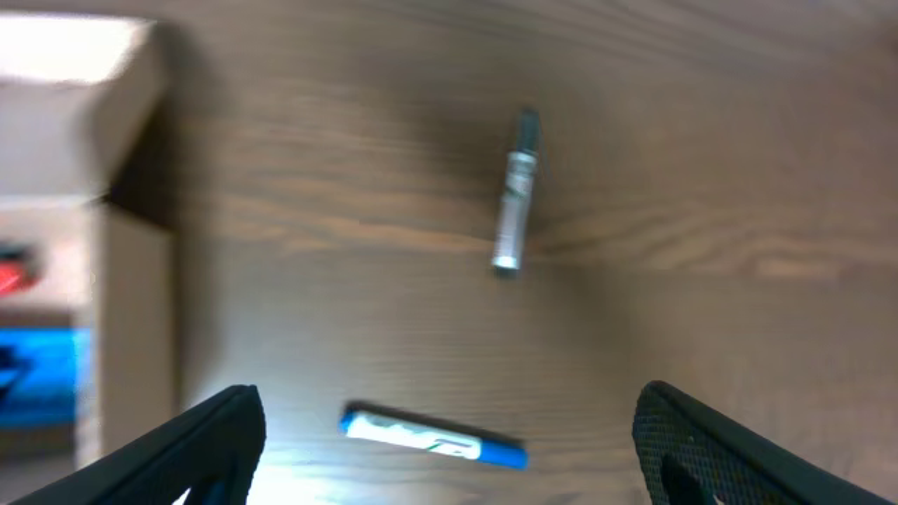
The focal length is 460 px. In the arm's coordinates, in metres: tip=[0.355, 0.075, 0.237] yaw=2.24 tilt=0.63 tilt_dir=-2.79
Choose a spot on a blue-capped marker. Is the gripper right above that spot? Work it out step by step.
Blue-capped marker: at (366, 425)
Where the gripper would land: (371, 353)
Error right in the image ≈ -0.003 m
Error up in the image ≈ -0.049 m
Image right, in the arm's axes = (cos(yaw), sin(yaw)) = (cos(2.24), sin(2.24)) = (-0.620, 0.784)
Image up, in the arm's axes = (-sin(yaw), cos(yaw)) = (-0.784, -0.620)
Move = error right × image right + error up × image up = -0.003 × (-0.620, 0.784) + (-0.049) × (-0.784, -0.620) = (0.040, 0.028) m
Target = tip + move = (0.355, 0.075) + (0.040, 0.028) = (0.395, 0.103) m
Distance to move = √(0.040² + 0.028²) = 0.049 m
Lined up (within 0.02 m)? 0.049 ≥ 0.02, so no
